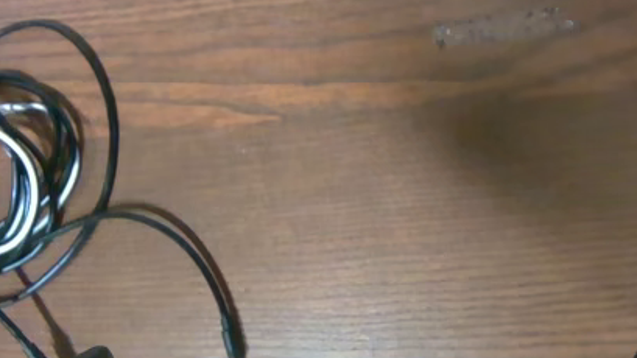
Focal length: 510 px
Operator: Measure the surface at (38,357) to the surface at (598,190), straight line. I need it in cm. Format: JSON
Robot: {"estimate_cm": 34.5}
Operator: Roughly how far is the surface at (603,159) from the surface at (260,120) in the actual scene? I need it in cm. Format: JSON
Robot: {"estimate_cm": 20.1}
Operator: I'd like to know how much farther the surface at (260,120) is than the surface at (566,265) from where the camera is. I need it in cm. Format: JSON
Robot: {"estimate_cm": 5.9}
